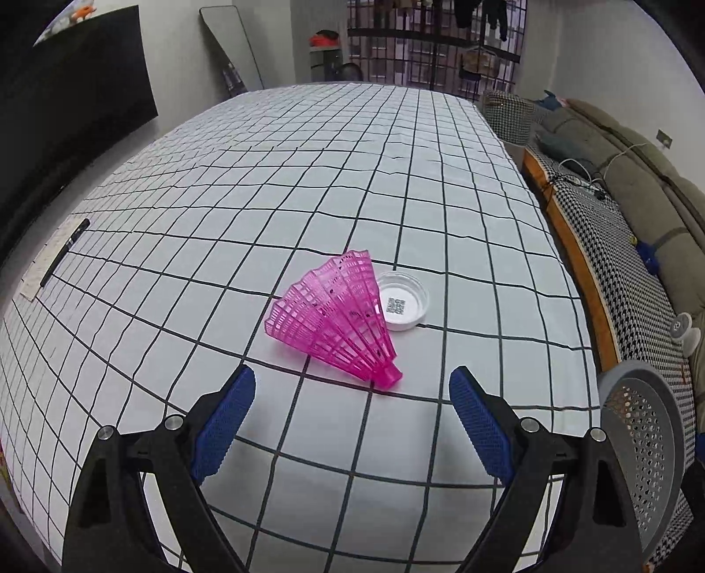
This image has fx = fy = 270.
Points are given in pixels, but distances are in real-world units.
[request] Let me check the distance from pixel (539,354) to pixel (150,301). Tell me briefly.
[reply] Pixel (539,354) and pixel (150,301) are 11.6 inches apart.
[request] How far away from the viewer does pixel (150,301) sit? Use a full sentence.
[reply] Seen from the camera, pixel (150,301) lies at a depth of 6.9 inches.
[request] Please tell me the depth of pixel (483,426) as seen from the camera. Tell me briefly.
[reply] Pixel (483,426) appears at a camera distance of 3.1 inches.
[request] how far away is pixel (487,194) from the camera in this shot
Use a full sentence.
[reply] From where the picture was taken, pixel (487,194) is about 10.3 inches away.
[request] quick check: pixel (369,161) or pixel (279,99) closer to cam? Use a full sentence.
[reply] Between pixel (369,161) and pixel (279,99), the one closer to the camera is pixel (369,161).
[request] What distance separates pixel (369,161) from pixel (487,194)? Use a full sentence.
[reply] Measured in 3D, the distance from pixel (369,161) to pixel (487,194) is 5.7 inches.
[request] 3 inches — is pixel (539,354) closer than that to the camera?
[reply] No.
[request] Find the distance between pixel (524,347) and pixel (483,426). Use a full sentence.
[reply] The actual distance between pixel (524,347) and pixel (483,426) is close to 3.9 inches.
